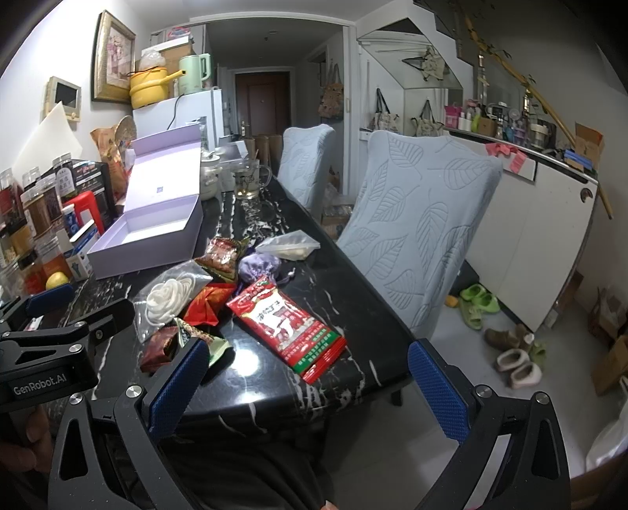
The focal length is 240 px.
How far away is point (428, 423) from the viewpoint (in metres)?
0.733

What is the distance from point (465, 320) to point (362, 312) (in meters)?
1.267

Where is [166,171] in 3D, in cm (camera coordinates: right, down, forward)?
(-38.8, -26.3, 53.8)

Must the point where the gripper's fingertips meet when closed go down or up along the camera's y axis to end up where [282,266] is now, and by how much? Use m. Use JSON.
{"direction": "up", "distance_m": 0.038}

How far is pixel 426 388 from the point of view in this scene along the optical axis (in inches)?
3.28

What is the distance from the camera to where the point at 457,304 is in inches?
51.49

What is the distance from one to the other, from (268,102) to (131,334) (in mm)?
4176

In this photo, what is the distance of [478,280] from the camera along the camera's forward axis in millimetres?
1346

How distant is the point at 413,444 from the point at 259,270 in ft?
2.908

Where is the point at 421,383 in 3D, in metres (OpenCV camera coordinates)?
(0.049, 0.050, 0.088)

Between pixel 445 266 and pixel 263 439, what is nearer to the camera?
pixel 263 439

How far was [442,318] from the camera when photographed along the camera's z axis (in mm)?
1241

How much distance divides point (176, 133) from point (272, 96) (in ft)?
11.939

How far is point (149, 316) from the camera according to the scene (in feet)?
0.841

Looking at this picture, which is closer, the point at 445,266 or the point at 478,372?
the point at 445,266

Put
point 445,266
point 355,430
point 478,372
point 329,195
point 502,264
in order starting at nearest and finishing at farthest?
point 445,266
point 355,430
point 478,372
point 502,264
point 329,195

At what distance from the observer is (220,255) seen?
316 millimetres

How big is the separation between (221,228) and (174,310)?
266 mm

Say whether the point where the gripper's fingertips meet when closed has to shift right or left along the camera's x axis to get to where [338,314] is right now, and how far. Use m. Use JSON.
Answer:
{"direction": "right", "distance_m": 0.033}

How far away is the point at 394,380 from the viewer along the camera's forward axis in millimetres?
209

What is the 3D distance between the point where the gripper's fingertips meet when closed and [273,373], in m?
0.109

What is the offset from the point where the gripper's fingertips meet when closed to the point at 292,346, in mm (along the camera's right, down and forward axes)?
(-17, 40, 95)

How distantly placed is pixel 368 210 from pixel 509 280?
3.897ft

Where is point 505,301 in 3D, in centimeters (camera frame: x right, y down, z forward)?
(126.0, 21.9, 116.1)

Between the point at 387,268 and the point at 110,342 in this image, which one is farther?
the point at 387,268

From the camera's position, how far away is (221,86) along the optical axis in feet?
9.066

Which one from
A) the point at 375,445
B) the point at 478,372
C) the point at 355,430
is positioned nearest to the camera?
the point at 375,445
